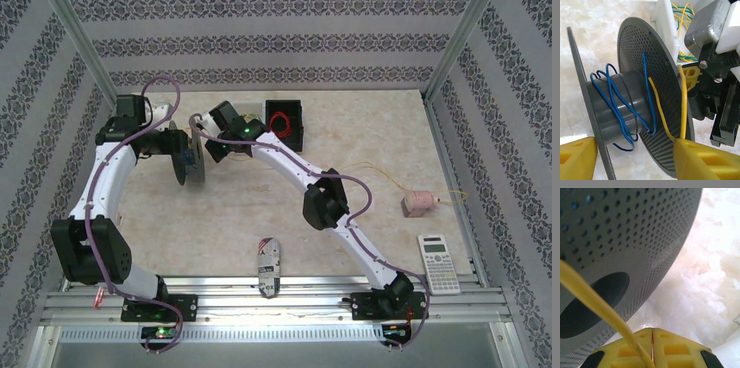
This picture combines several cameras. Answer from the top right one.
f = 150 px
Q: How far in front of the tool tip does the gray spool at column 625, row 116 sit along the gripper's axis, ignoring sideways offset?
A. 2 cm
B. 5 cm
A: B.
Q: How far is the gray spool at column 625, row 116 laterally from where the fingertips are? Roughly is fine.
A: 1 cm left
